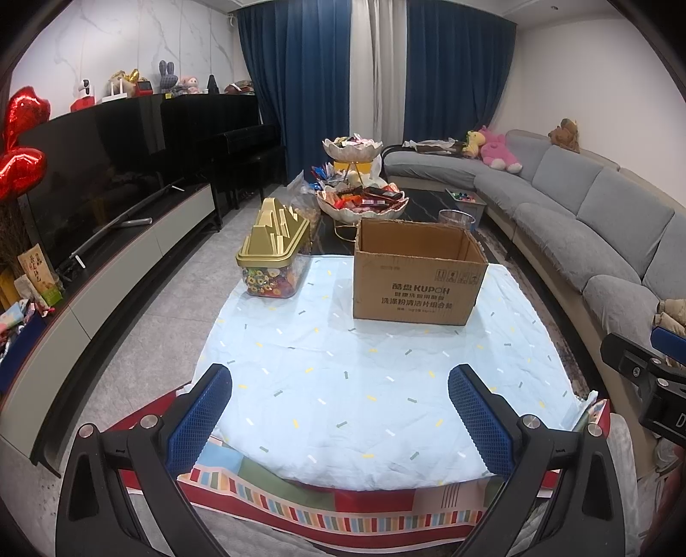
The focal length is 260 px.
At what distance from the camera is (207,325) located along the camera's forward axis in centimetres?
107.6

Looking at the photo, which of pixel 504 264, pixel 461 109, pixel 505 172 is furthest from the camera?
pixel 461 109

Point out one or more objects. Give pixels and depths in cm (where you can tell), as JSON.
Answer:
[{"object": "grey sofa", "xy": [600, 223]}, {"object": "tiered white bowl stand", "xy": [362, 201], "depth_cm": 72.2}, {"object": "light blue cloth", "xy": [365, 377], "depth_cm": 40.9}, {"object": "gold lid", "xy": [274, 256], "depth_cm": 50.8}]

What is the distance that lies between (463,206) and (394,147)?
993mm

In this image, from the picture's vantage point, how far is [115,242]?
0.963 meters

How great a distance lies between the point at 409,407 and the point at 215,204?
1882mm

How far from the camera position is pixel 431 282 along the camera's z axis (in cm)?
43.5

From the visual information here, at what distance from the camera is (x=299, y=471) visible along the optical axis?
0.287m

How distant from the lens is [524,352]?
0.421 metres

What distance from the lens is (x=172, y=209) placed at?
4.100 feet

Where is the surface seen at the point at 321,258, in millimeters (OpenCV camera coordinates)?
(-49, -86, 694)

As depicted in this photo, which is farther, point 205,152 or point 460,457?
point 205,152

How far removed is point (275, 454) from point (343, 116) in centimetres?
280.6

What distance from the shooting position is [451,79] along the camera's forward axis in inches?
75.70

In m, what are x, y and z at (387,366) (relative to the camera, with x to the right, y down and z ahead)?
(0.080, 0.127, 0.425)

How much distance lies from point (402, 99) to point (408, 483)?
3027 mm

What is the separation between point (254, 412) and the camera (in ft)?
1.168

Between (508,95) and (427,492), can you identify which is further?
(508,95)
